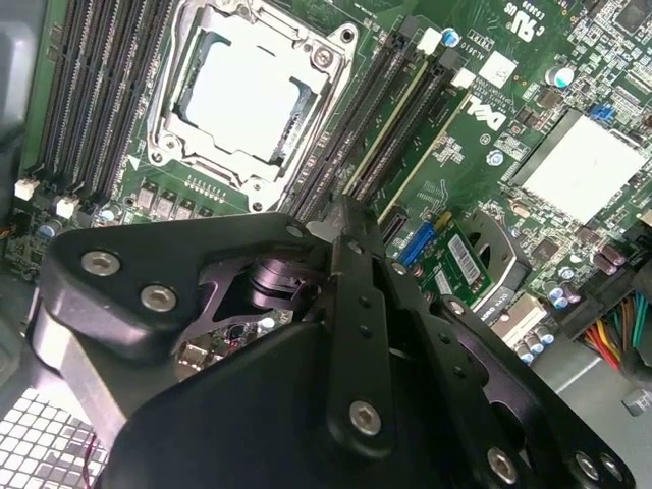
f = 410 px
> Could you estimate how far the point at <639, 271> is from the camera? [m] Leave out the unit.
0.204
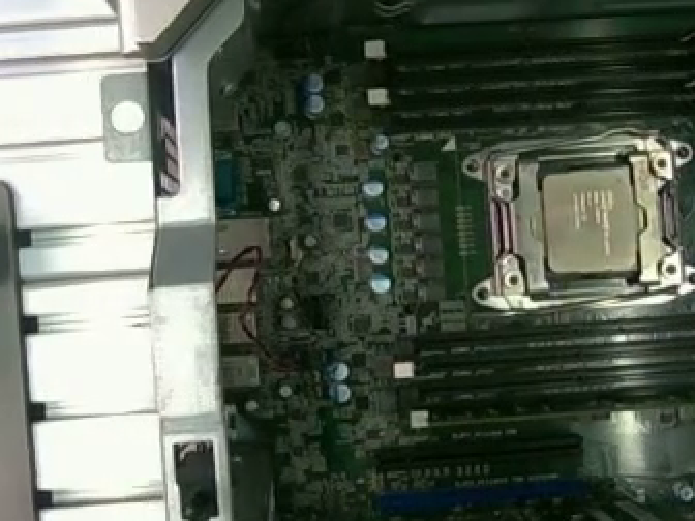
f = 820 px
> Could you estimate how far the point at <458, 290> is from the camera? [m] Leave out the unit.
0.360
